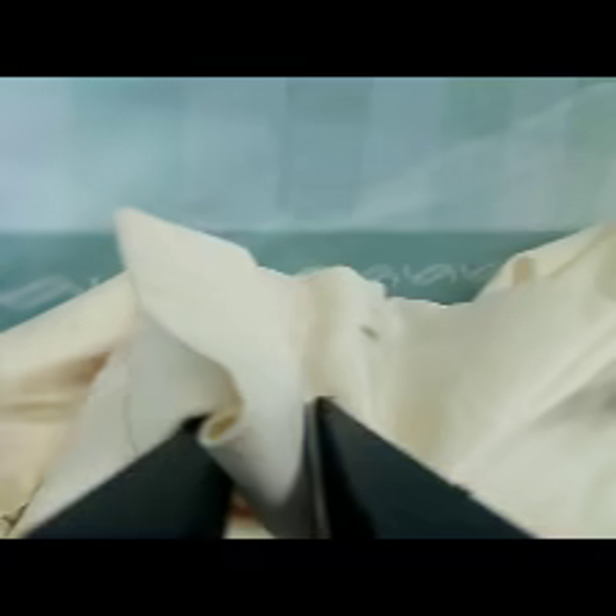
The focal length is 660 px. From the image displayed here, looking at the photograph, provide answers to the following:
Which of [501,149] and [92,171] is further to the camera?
[501,149]

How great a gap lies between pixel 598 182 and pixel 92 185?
0.27 meters

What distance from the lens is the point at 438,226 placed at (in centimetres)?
30.9

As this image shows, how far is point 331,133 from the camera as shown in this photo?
10.55 inches

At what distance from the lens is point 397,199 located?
29.3 centimetres

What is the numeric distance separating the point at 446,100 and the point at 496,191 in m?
0.06

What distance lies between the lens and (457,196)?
0.31 metres

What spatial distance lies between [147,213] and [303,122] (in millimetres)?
73

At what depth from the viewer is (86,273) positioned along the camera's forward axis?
0.773 ft

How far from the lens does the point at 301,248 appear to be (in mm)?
276

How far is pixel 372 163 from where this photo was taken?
282mm

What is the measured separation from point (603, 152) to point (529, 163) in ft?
0.18

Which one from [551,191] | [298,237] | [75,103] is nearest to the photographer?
[75,103]

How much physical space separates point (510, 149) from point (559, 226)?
5.8 cm

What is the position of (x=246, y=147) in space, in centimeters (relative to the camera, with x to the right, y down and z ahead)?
(-1.6, -6.5, 25.2)

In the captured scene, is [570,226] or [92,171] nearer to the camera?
[92,171]

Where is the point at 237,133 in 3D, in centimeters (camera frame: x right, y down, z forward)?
(-1.9, -7.0, 24.9)

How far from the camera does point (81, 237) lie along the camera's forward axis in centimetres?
23.1

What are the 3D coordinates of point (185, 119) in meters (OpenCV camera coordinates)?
(-0.037, -0.072, 0.238)

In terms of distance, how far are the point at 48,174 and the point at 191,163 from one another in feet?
0.17

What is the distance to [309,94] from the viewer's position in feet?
0.85

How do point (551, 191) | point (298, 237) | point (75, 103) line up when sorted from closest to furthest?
point (75, 103), point (298, 237), point (551, 191)

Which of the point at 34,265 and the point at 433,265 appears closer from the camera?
the point at 34,265
